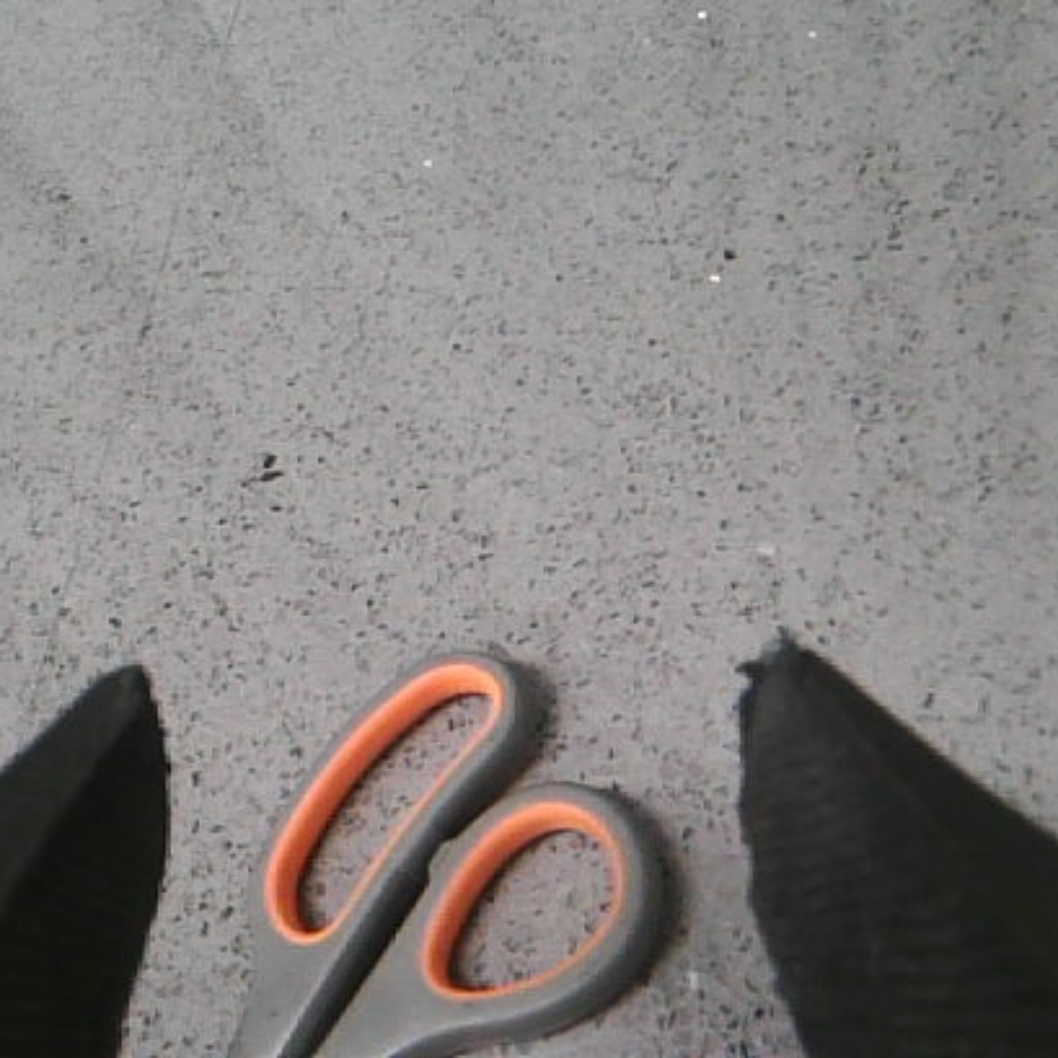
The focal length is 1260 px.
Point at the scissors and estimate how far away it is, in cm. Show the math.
Location: (353, 986)
Edges: (267, 856), (658, 856)
Size in pixels = 658 - 267 = 391 px
Real size ≈ 8.0 cm
Depth = focal length · real size / size in pixels = 1260 · 8.0 / 391 = 25.8 cm
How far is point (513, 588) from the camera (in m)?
0.288
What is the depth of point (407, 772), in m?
0.272
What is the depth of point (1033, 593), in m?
0.246
